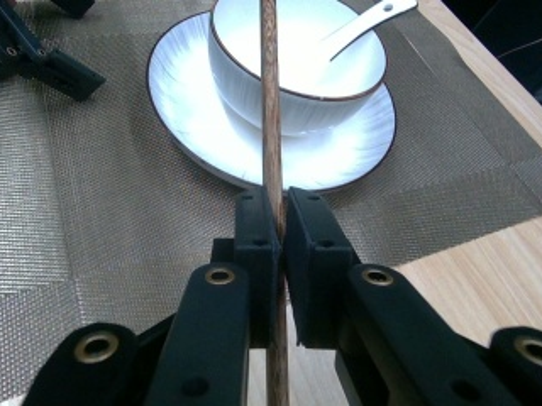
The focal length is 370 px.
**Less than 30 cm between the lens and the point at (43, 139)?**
Yep.

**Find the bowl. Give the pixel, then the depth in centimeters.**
(300, 63), 25 cm

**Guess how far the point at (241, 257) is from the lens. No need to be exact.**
8 cm.

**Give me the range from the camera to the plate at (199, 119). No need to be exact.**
26 cm.

